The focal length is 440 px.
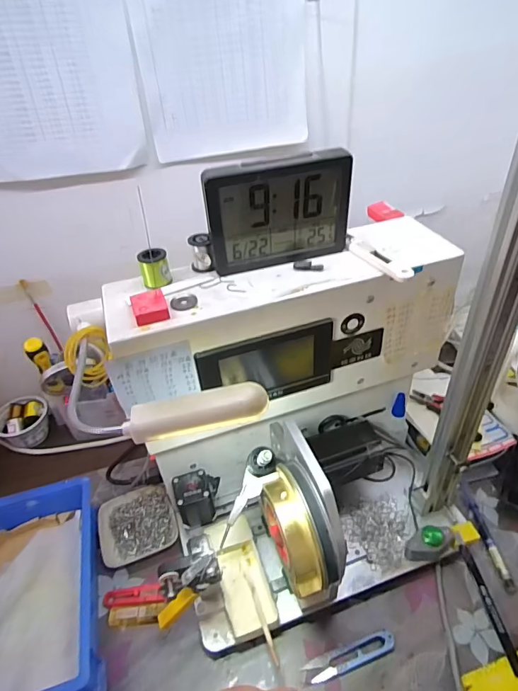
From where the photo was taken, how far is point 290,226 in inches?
16.50

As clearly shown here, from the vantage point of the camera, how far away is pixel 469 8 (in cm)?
59.0

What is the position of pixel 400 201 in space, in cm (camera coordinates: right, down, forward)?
(23.6, -24.0, 72.9)

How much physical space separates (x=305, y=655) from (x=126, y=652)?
20.4 cm

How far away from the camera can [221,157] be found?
621 millimetres

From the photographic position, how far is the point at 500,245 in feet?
1.088

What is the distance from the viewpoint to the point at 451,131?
686mm

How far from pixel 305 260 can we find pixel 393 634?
0.419 meters

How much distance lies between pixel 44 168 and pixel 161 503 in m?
0.467

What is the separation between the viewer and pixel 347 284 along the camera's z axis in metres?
0.411

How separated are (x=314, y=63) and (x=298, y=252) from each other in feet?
0.996

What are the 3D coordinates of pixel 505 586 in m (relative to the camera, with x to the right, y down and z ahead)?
(0.287, 0.281, 0.510)

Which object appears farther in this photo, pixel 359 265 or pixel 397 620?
pixel 397 620

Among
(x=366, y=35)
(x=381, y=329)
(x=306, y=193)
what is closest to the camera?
(x=306, y=193)

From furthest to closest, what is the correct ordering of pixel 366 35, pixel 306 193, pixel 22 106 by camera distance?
1. pixel 366 35
2. pixel 22 106
3. pixel 306 193

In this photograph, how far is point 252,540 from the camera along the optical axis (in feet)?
1.787

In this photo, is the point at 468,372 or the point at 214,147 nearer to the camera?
the point at 468,372

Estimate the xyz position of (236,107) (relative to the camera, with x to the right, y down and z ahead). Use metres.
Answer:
(-0.030, -0.315, 0.579)

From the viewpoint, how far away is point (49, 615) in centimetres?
52.1

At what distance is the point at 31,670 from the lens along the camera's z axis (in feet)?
1.559

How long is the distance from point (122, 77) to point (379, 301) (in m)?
0.401

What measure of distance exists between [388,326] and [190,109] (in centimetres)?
37.9

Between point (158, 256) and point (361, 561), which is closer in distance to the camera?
point (158, 256)
